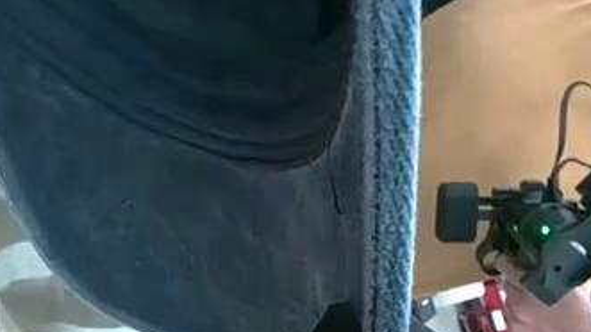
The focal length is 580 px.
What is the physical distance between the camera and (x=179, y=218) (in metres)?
0.154

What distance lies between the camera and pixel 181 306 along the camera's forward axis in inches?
6.07

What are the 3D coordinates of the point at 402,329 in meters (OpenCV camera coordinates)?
(0.015, 0.022, 0.077)

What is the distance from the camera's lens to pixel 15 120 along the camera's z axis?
0.163m

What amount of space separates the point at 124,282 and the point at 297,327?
5.7cm

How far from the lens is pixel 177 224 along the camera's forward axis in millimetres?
155

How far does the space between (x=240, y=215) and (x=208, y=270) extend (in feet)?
0.062

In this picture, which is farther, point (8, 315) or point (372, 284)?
point (8, 315)

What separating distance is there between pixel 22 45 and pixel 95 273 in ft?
0.213

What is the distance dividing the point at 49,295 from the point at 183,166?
1230 mm

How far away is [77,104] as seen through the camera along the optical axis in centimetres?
16.2

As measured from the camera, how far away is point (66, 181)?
163mm

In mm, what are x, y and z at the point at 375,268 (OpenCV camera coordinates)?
(11, 14, 77)

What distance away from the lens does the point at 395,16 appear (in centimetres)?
7.0

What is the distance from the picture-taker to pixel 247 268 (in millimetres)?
142

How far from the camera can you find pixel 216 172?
0.148 metres

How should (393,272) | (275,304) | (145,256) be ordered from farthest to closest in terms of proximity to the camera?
(145,256), (275,304), (393,272)

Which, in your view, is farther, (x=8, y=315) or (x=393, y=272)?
(x=8, y=315)

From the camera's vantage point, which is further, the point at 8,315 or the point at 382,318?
the point at 8,315

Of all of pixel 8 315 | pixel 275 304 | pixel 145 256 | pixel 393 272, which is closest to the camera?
pixel 393 272

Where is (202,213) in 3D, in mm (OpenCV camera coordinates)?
(-24, 13, 150)

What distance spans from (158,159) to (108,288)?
40mm

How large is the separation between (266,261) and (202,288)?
0.025 m
